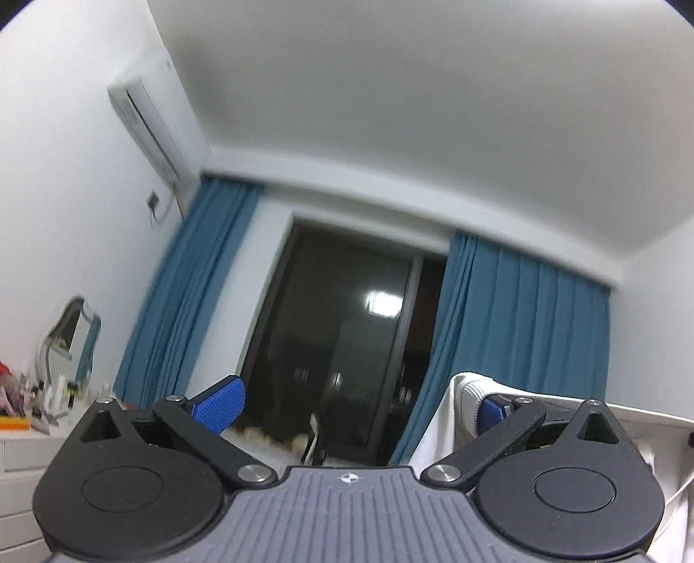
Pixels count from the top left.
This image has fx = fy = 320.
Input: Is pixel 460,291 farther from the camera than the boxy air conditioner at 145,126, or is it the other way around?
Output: pixel 460,291
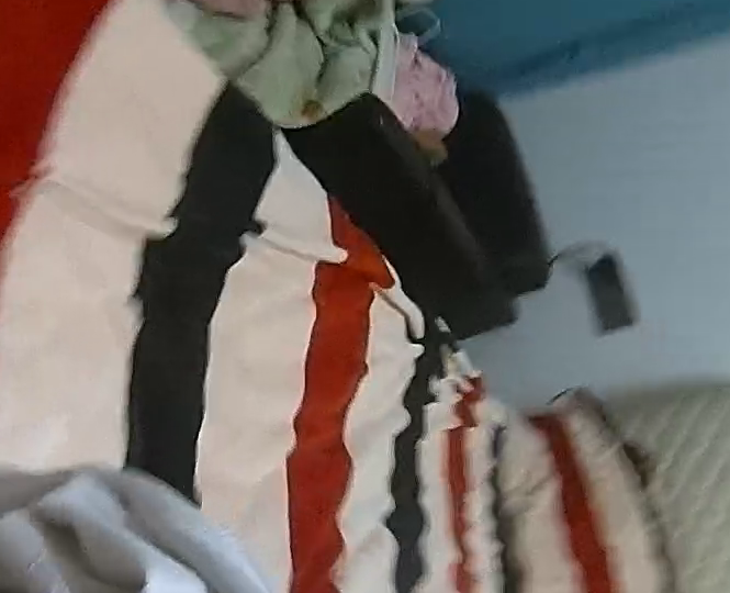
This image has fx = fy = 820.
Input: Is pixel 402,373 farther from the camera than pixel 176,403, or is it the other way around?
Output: pixel 402,373
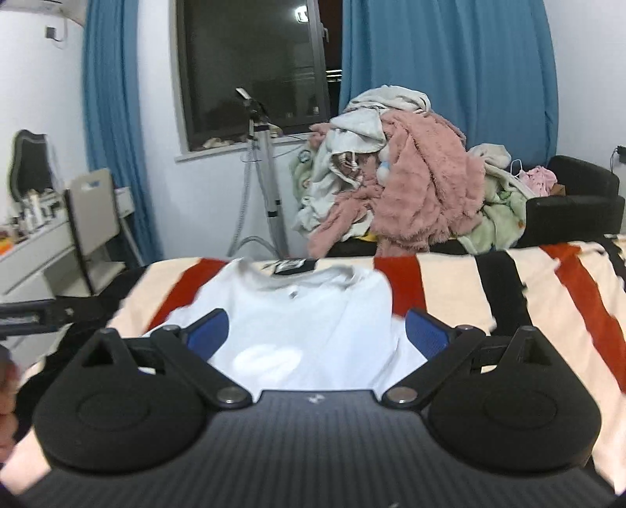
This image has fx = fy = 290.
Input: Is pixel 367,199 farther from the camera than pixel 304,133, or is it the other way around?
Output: pixel 304,133
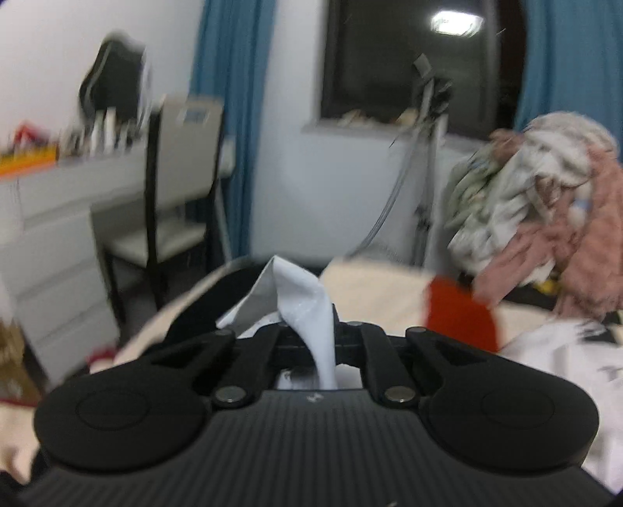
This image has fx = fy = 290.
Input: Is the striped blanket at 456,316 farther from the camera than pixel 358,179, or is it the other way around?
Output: pixel 358,179
